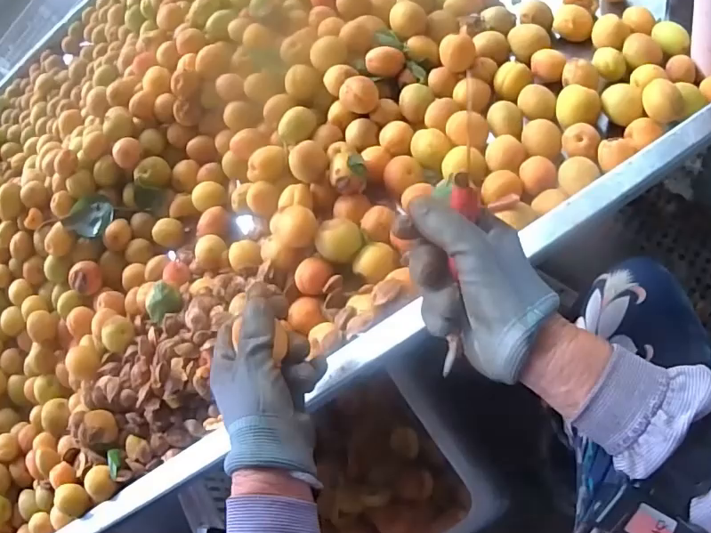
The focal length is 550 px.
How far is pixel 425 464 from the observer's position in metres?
0.679

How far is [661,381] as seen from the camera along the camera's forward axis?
280 mm

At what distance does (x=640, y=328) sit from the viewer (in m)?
0.368

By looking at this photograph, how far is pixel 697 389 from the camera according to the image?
268 mm

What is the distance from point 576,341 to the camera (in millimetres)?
295

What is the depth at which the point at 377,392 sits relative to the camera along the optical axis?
0.749 metres

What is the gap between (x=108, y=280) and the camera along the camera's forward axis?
0.628m

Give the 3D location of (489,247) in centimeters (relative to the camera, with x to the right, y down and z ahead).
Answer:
(7.7, -1.1, 30.9)

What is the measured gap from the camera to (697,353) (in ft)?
1.179

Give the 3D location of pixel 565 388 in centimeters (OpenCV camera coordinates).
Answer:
(12.3, 7.2, 30.0)

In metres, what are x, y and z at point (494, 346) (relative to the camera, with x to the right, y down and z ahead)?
(0.081, 0.047, 0.311)

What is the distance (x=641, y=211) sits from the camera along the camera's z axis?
82.8 cm
